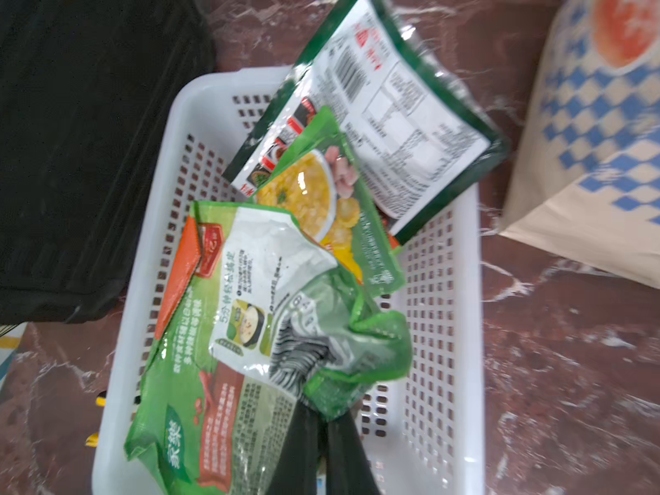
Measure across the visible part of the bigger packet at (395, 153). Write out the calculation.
True span ≈ 17.3 cm
Endpoints: (286, 78), (456, 195)
Apparent span = √((456 - 286)² + (195 - 78)²) = 206 px
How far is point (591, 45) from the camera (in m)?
0.164
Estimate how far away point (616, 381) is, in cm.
25.8
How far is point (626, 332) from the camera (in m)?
0.265
